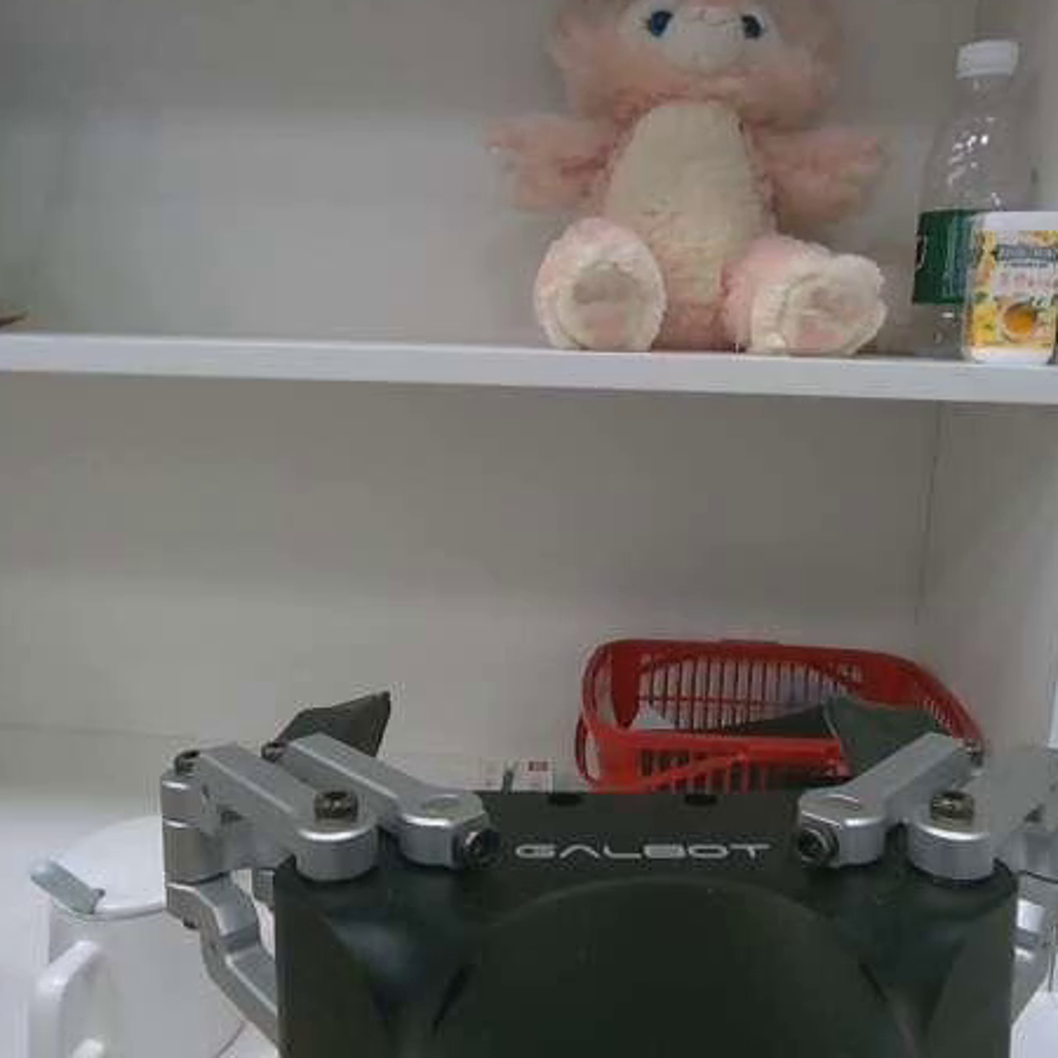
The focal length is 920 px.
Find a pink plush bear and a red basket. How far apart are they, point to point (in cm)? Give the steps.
Pink plush bear: pixel (694, 59), depth ≈ 55.4 cm
Red basket: pixel (713, 687), depth ≈ 72.9 cm
Gap across the image ≈ 41.7 cm
Depth gap = 72.9 - 55.4 = 17.5 cm
Total distance = √(gap across the image² + depth gap²) = √(41.7² + 17.5²) = 45.2 cm
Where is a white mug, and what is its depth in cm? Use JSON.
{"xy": [123, 988], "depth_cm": 41.4}
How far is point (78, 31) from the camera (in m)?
0.685
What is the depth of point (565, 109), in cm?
66.8
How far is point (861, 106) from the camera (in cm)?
65.1
